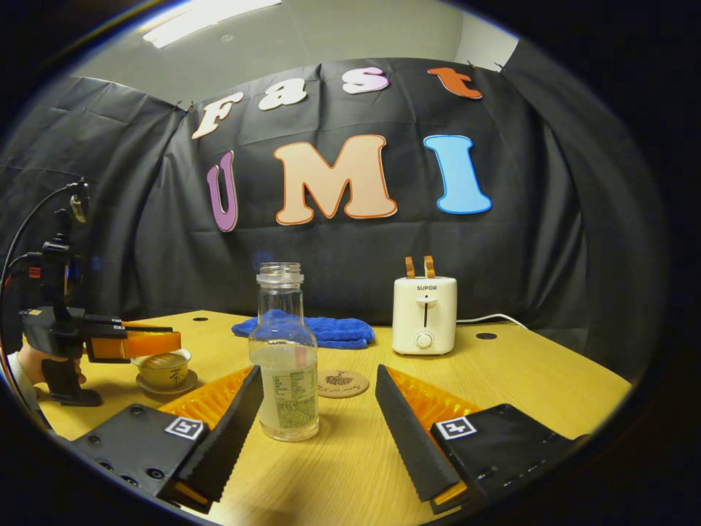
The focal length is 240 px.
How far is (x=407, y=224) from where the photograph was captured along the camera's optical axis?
63.3cm

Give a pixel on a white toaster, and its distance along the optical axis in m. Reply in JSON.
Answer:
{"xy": [425, 314], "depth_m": 0.392}

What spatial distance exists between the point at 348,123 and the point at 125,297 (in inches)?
52.57

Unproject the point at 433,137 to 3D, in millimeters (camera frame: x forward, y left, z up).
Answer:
(595, -270, 438)

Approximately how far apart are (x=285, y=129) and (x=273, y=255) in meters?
0.551

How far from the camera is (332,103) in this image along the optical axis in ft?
2.228

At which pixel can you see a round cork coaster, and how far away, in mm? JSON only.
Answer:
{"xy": [342, 383], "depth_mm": 290}

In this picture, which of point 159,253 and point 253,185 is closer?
point 253,185

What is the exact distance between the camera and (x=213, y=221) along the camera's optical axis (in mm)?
813

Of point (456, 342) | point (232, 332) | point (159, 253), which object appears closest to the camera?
point (456, 342)

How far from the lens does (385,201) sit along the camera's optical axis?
645 millimetres

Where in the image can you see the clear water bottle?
(286, 365)

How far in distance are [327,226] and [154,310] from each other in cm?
100.7

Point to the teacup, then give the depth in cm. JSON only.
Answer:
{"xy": [164, 370], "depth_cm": 19.0}

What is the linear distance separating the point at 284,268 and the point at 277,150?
763mm

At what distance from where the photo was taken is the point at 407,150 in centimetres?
61.9

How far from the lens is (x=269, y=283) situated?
17.1 centimetres

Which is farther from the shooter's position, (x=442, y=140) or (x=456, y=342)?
(x=442, y=140)

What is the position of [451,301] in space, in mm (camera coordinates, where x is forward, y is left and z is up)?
(383, -181, -75)

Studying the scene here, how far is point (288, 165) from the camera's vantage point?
2.360 feet

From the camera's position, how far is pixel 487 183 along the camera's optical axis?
562 mm
